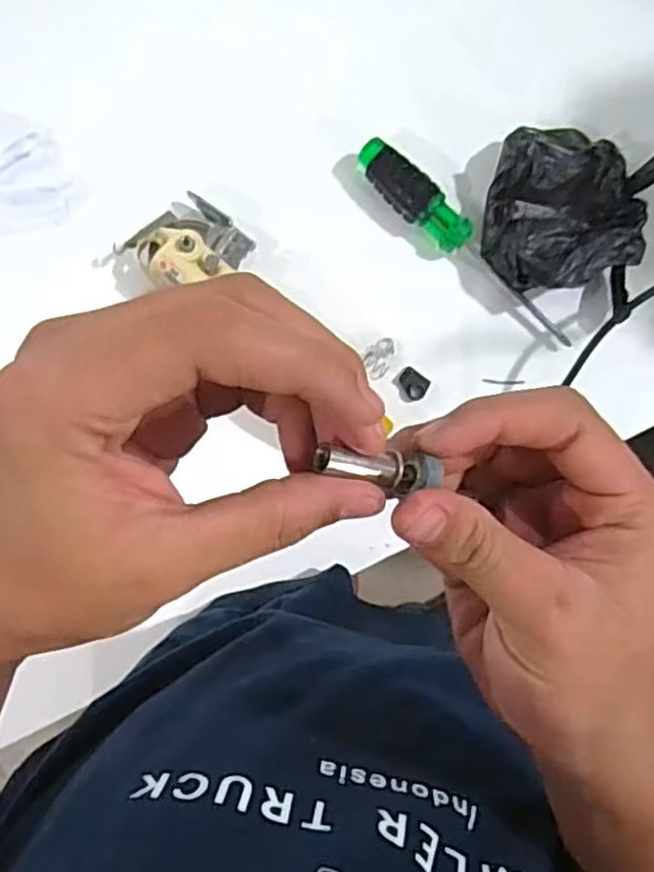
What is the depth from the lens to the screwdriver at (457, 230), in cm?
57.5
